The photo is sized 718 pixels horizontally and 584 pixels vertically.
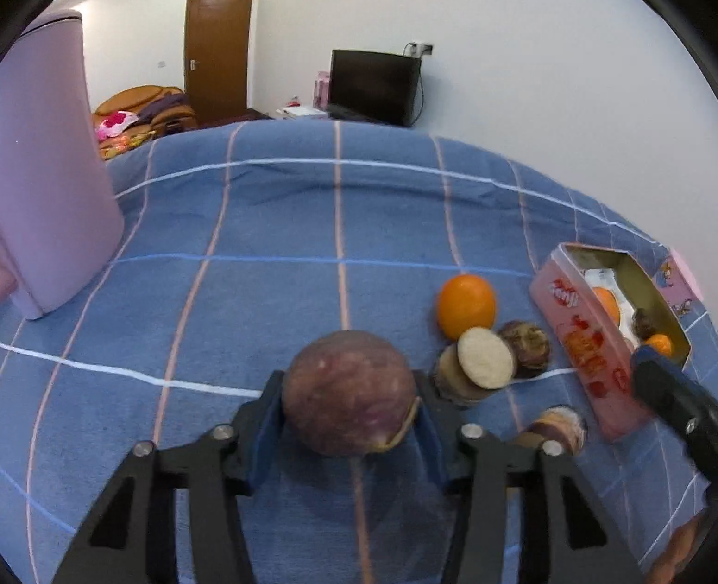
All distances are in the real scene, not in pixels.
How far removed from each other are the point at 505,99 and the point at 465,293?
4.256ft

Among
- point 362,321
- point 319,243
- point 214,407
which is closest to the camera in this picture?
point 214,407

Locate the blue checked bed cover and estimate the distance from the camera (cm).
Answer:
(261, 210), 20.1 cm

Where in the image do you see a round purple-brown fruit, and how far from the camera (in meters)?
(349, 390), 0.083 meters

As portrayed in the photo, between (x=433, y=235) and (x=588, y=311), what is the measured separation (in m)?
0.133

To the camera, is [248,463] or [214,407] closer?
[248,463]

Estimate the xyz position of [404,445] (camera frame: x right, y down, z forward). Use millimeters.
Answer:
(21, 68, 112)

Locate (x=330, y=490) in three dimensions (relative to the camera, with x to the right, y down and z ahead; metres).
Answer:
(-0.011, 0.080, 0.093)

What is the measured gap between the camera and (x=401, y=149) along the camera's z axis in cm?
22.1

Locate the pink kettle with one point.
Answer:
(44, 174)

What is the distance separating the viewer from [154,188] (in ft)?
0.641

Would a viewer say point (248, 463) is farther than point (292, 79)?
No

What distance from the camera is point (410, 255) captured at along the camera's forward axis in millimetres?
201

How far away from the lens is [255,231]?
0.191 m

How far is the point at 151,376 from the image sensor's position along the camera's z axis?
10.9cm

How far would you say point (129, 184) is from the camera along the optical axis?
0.192 metres

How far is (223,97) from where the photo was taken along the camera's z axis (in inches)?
112.52

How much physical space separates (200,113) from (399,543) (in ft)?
14.029

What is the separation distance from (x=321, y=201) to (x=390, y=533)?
8.36 inches

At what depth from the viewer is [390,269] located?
190 mm
